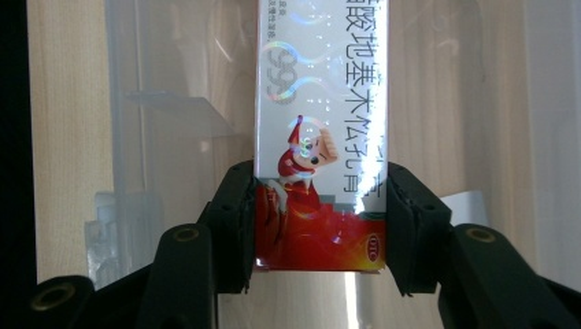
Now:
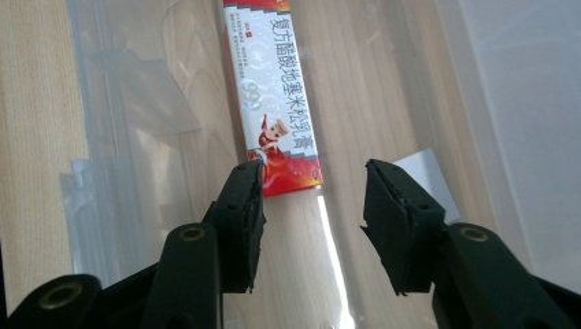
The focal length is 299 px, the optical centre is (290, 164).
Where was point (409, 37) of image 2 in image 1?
[481, 58]
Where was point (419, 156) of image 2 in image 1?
[465, 197]
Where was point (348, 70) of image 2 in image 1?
[403, 89]
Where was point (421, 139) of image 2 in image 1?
[471, 178]
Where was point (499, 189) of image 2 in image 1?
[550, 245]
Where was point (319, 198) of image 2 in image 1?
hidden
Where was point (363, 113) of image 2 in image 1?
[412, 139]
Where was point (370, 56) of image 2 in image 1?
[431, 76]
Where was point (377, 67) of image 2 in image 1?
[437, 90]
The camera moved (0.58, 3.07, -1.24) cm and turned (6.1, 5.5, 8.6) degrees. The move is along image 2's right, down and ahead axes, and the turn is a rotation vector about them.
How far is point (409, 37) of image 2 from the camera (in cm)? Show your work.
Match in image 1: (481, 58)
Lens distortion: small
Corrected for the turn = (481, 58) rotated by (-6.1, -5.5, -8.6) degrees = (423, 74)
Parallax in y = 74 - 37 = 37 px
Pixels from centre = 74 - 164 = -90 px
Depth = (focal length * move down - pixels from centre * move ahead) / parallax = (299 * 3.07 - (-90) * (-1.24)) / 37 = (917.93 - 111.6) / 37 = 806.33 / 37 = 21.8 cm
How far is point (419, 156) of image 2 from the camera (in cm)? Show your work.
Match in image 1: (465, 197)
Lens distortion: small
Corrected for the turn = (465, 197) rotated by (-6.1, -5.5, -8.6) degrees = (435, 203)
Parallax in y = 203 - 156 = 47 px
Pixels from centre = 203 - 164 = 39 px
Depth = (focal length * move down - pixels from centre * move ahead) / parallax = (299 * 3.07 - 39 * (-1.24)) / 47 = (917.93 - (-48.36)) / 47 = 966.29 / 47 = 20.6 cm
